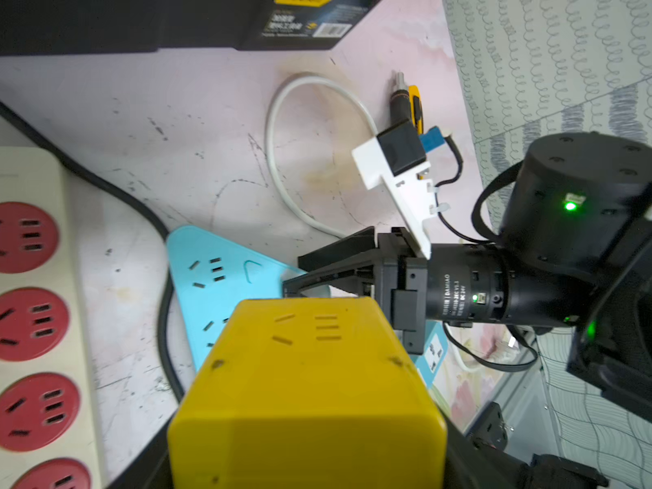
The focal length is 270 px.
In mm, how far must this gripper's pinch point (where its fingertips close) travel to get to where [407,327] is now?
102

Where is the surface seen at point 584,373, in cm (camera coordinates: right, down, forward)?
(15.2, 7.1, 17.5)

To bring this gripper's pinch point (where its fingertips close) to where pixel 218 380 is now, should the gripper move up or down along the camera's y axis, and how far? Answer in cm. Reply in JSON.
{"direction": "up", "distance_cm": 1.6}

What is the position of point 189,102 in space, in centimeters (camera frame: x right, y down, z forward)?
(-11.8, -11.5, 22.6)

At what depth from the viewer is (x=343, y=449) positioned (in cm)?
6.2

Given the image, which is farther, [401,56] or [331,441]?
[401,56]

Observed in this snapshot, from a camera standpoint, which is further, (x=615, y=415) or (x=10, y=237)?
(x=615, y=415)

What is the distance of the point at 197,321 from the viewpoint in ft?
0.647

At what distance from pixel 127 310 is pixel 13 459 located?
8.5cm

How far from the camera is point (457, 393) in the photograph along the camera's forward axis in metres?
0.087

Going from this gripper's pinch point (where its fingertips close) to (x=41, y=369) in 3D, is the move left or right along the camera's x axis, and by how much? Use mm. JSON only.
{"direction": "left", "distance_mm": 152}

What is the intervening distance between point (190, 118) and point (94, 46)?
72 mm

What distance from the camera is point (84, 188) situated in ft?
0.589

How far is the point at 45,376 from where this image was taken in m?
0.142

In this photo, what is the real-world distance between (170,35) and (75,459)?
0.273 m

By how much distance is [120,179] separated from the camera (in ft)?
0.632

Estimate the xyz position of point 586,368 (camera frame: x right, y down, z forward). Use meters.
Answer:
(0.152, 0.068, 0.174)

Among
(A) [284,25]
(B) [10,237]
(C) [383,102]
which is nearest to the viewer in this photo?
(B) [10,237]

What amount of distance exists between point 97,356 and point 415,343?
0.703 feet

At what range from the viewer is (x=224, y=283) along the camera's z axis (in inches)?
8.03

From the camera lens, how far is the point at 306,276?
20.5cm

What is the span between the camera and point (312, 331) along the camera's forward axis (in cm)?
8.9

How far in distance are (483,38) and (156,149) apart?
625 mm

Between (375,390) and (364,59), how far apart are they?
39.9cm

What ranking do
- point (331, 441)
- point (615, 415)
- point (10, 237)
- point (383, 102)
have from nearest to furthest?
point (331, 441), point (10, 237), point (383, 102), point (615, 415)

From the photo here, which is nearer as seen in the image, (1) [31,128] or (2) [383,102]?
(1) [31,128]

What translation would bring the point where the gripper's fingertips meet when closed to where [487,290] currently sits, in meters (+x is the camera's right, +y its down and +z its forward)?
(0.113, -0.020, 0.096)
